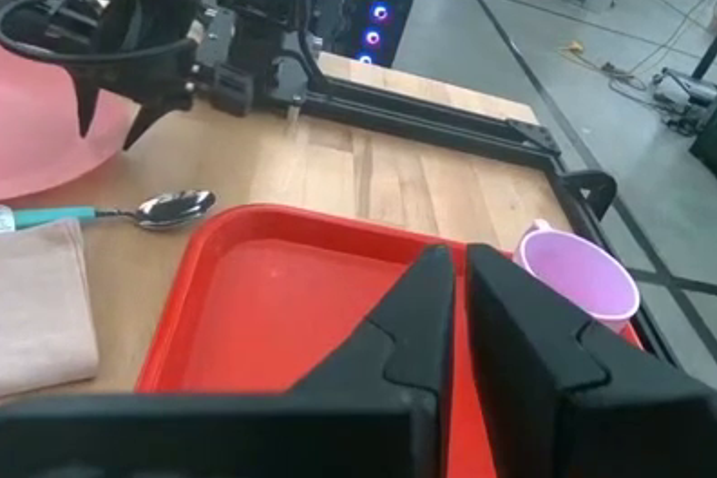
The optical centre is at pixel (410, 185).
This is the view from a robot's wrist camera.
Tell me the coordinates of the cup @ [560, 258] in the camera's frame of reference, where the axes are x right, y down, z forward, in centimeters.
(11.1, 5.6, 42.7)

